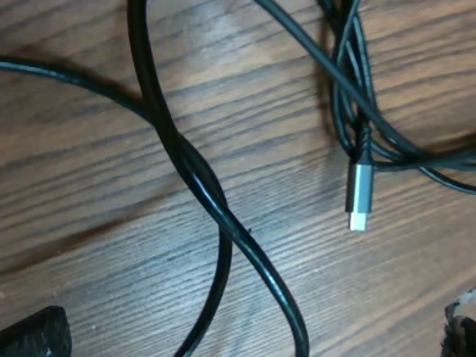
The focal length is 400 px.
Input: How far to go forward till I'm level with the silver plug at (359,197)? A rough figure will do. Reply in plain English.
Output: That'd be 8 cm.
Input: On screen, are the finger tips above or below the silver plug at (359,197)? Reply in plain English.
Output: In the photo, the finger tips are below the silver plug at (359,197).
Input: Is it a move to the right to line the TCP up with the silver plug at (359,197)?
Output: yes
